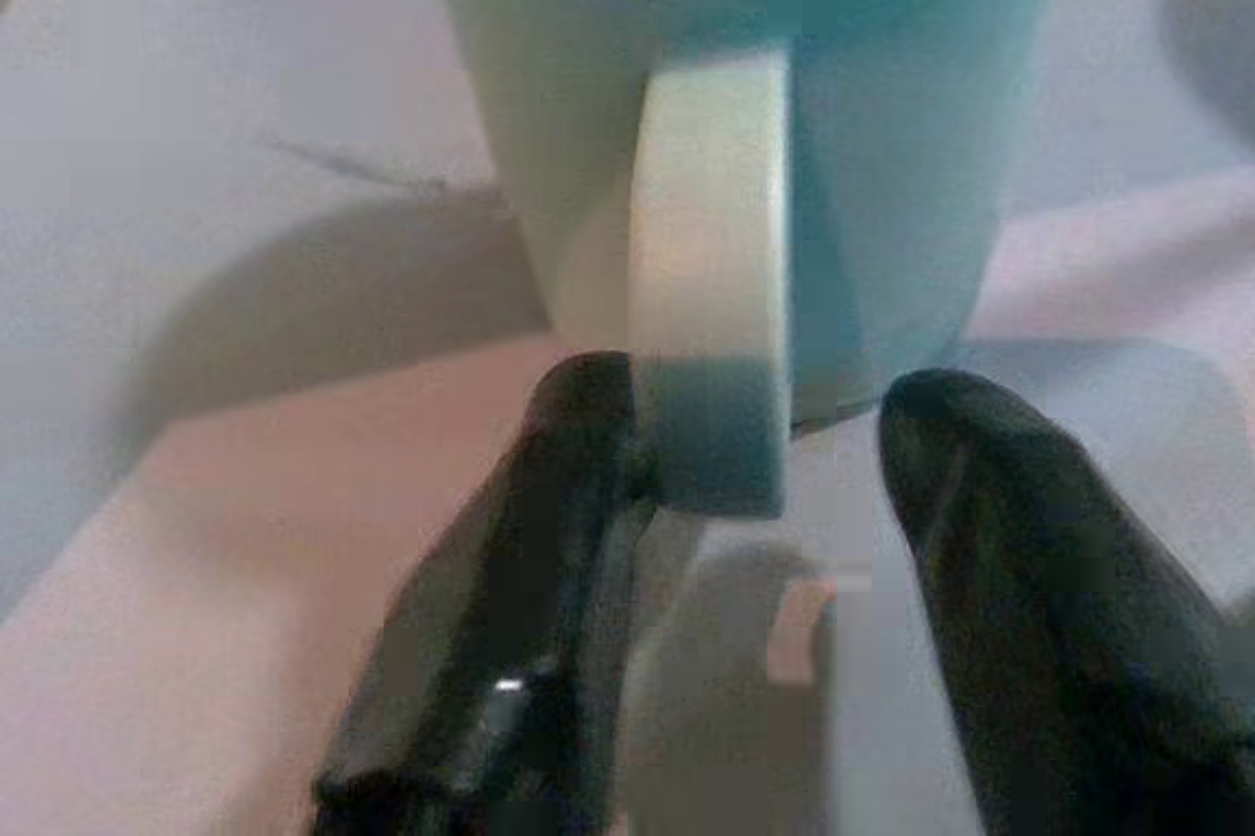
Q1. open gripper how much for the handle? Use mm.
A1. approx. 13 millimetres

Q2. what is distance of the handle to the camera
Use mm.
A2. approx. 73 millimetres

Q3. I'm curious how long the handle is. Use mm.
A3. approx. 42 millimetres

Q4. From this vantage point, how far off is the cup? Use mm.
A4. approx. 79 millimetres

